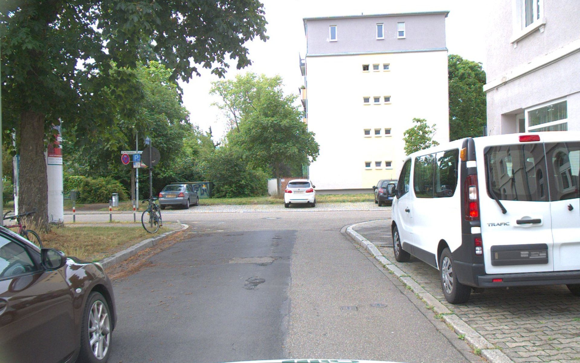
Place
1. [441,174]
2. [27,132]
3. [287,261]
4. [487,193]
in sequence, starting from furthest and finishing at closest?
1. [27,132]
2. [287,261]
3. [441,174]
4. [487,193]

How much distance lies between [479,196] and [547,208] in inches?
29.9

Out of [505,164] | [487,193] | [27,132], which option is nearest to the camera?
[487,193]

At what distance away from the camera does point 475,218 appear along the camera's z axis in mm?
5285

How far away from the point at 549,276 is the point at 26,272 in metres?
4.97

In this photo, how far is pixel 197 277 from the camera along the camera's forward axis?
8.28 m

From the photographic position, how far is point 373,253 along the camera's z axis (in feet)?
33.8

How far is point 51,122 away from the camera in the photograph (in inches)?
516

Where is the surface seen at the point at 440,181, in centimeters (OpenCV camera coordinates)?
(195, 4, 655)

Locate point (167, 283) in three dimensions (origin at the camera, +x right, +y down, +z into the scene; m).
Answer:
(-2.05, 1.62, 7.88)

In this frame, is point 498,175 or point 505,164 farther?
point 505,164

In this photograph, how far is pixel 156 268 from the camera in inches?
376

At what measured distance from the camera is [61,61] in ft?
34.8

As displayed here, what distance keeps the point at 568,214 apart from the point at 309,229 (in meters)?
10.5

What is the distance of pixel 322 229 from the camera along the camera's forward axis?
15496 millimetres

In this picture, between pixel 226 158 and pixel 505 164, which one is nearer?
pixel 505 164

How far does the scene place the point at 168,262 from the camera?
398 inches

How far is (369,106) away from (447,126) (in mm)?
7055

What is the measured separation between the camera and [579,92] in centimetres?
1020

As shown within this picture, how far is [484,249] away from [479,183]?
686 millimetres

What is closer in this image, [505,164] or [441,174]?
[505,164]

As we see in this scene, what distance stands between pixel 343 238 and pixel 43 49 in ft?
28.2

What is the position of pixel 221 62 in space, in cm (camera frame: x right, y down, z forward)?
(-200, -304, 1341)
